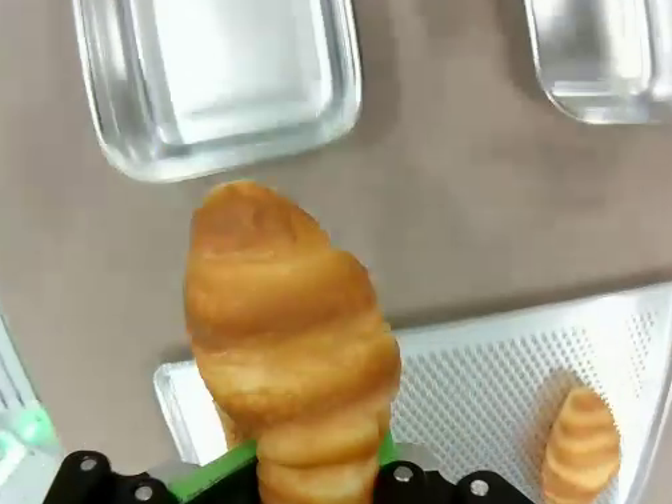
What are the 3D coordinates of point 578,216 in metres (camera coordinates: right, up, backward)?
(0.160, 0.025, -0.291)

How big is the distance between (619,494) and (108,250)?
50.4cm

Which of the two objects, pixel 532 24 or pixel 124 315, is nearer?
pixel 532 24

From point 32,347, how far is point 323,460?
0.30m

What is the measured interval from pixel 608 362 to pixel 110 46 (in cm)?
39.7

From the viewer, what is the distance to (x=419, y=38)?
25.5cm

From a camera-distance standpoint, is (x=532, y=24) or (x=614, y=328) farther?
(x=614, y=328)

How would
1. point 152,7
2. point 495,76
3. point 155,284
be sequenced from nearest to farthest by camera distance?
point 152,7, point 495,76, point 155,284

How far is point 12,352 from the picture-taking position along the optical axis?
452 mm

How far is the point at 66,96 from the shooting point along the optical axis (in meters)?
0.25

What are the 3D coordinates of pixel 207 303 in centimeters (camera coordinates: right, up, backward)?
(-2.8, -1.1, -10.1)

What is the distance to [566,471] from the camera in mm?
312

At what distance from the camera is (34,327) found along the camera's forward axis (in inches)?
11.61

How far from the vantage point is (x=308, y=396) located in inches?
3.86

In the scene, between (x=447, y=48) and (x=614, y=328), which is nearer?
(x=447, y=48)

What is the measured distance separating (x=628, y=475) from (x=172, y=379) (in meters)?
0.42

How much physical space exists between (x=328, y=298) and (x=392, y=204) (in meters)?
0.19

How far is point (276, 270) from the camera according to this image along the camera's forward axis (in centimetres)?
9.9

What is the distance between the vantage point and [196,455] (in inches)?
13.01

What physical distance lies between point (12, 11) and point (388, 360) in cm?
30.5

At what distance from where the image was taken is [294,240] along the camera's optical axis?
0.10 m

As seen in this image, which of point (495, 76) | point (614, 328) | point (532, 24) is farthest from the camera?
point (614, 328)

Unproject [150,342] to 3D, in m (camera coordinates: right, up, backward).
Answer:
(-0.124, -0.059, -0.303)
